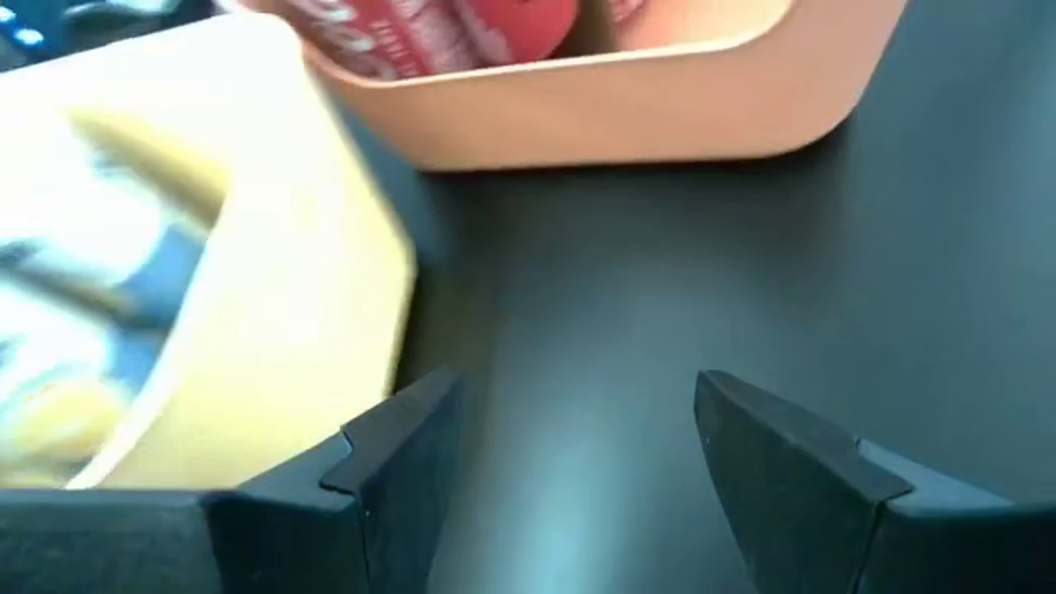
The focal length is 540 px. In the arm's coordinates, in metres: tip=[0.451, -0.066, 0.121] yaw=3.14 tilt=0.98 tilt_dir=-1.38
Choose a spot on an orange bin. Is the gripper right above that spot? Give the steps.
Orange bin: at (660, 116)
Where the gripper would land: (643, 509)
Error right in the image ≈ 0.030 m
Error up in the image ≈ 0.132 m
Image right, in the arm's axes = (cos(yaw), sin(yaw)) = (cos(3.14), sin(3.14)) = (-1.000, 0.002)
Image up, in the arm's axes = (-sin(yaw), cos(yaw)) = (-0.002, -1.000)
Move = error right * image right + error up * image up = 0.030 * (-1.000, 0.002) + 0.132 * (-0.002, -1.000) = (-0.030, -0.132) m
Goal = tip + move = (0.451, -0.066) + (-0.030, -0.132) = (0.421, -0.198) m
Length of the move = sqrt((-0.030)^2 + (-0.132)^2) = 0.135 m
Lined up (within 0.02 m)? 0.135 >= 0.02, so no
